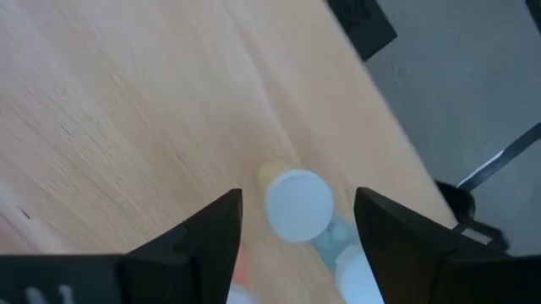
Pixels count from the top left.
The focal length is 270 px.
(1) Is the point at (237, 214) nearer than 20cm to the camera or not? (Y/N)
Solution: Y
(2) Using depth, how far is the point at (144, 240) from the point at (237, 214) (cm)?
Solution: 9.9
(3) Which one is more distant from the lens: the point at (526, 97) or the point at (172, 36)?
Solution: point at (526, 97)
(4) How far away does the point at (462, 27) sit from the point where this was shot (cm)?
Solution: 102.9
